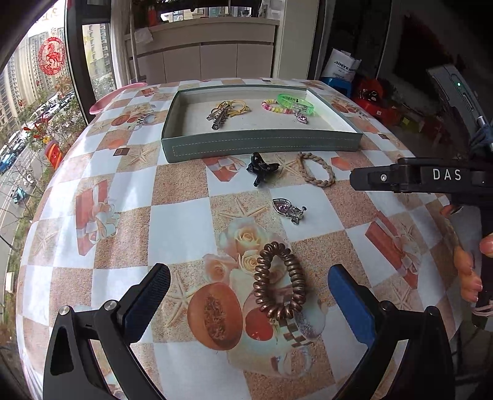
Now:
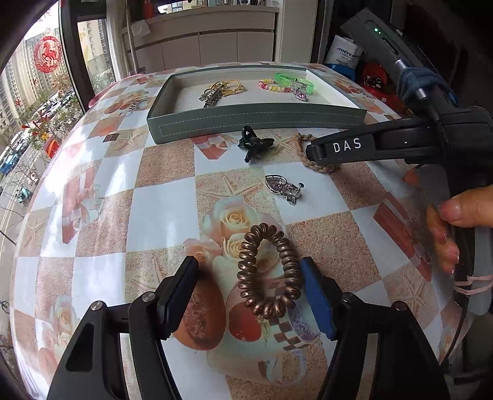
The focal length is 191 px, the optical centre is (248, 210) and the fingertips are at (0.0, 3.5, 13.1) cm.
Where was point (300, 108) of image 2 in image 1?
[302, 133]
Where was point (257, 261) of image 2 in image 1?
[269, 273]
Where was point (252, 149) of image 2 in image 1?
[260, 174]
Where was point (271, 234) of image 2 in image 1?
[281, 251]
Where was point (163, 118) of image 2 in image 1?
[176, 140]
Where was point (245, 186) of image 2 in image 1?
[255, 208]
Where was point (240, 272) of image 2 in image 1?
[255, 283]
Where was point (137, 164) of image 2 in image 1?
[151, 182]
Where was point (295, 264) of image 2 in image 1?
[300, 275]
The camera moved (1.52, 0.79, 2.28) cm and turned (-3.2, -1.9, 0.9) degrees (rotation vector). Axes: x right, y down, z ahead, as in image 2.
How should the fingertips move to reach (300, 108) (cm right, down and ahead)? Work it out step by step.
In image 1: (302, 133)
Lens distortion: too large to triangulate
Estimated depth ≈ 19.6 cm
Right of the camera ≈ 6.1 cm
Down from the camera ≈ -12.1 cm
From the fingertips = (right, down, depth) − fingertips = (6.1, -12.1, 19.6) − (0.0, 3.5, 13.1) = (6.1, -15.6, 6.5) cm
Would closing now pinch that exact spot? no
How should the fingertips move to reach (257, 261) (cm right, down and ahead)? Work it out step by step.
In image 1: (269, 273)
Lens distortion: small
With the camera's turn undone = (269, 273) rotated by (3.2, 1.9, -0.9) degrees = (276, 261)
Parallax in x = 276 − 257 = 19 px
Pixels from centre = 276 − 248 = 28 px
Depth = (focal length × move right − pixels from centre × move ahead) / parallax = (191 × 1.52 − 28 × 2.28) / 19 = (290.32 − 63.84) / 19 = 226.48 / 19 = 11.9 cm
Right of the camera = (x − centre x) × depth / focal length = (257 − 248) × 11.9 / 191 = 0.6 cm
Down from the camera = (y − centre y) × depth / focal length = (261 − 210) × 11.9 / 191 = 3.2 cm
From the fingertips = (right, down, depth) − fingertips = (0.6, 3.2, 11.9) − (0.0, 3.5, 13.1) = (0.6, -0.3, -1.2) cm
Would closing now pinch that exact spot? yes
